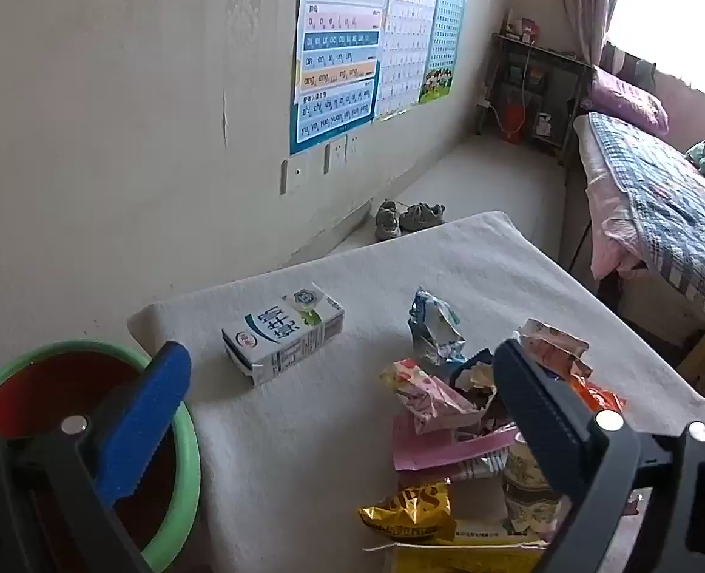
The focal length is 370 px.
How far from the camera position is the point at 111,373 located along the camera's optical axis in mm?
311

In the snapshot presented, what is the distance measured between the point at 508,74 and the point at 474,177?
3.714 feet

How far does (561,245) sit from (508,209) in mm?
321

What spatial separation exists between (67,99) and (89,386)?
363mm

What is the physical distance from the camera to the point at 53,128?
34.0 centimetres

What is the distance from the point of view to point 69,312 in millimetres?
492

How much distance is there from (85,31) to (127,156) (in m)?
0.211

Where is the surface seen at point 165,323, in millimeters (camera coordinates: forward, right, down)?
(369, -202, 44)

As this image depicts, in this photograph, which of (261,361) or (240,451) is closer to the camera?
(240,451)

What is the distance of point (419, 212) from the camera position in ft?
4.310

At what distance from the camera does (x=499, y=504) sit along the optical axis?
26.5 cm

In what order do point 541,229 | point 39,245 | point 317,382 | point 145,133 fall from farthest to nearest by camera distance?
1. point 541,229
2. point 145,133
3. point 39,245
4. point 317,382

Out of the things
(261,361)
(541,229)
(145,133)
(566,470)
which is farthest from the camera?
(541,229)

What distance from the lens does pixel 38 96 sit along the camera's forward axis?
0.296 metres

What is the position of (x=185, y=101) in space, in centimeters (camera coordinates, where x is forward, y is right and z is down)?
(51.2, -27.6, -29.7)

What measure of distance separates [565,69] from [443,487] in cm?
280.9

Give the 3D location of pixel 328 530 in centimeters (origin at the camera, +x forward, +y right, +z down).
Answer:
(24.5, -1.7, 19.1)

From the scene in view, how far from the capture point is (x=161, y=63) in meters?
0.432

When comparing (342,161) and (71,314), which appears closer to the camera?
(71,314)

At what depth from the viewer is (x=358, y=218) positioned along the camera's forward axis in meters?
1.315

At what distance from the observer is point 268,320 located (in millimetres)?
344

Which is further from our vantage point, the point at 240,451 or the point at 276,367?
the point at 276,367

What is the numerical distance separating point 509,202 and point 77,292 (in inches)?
68.42
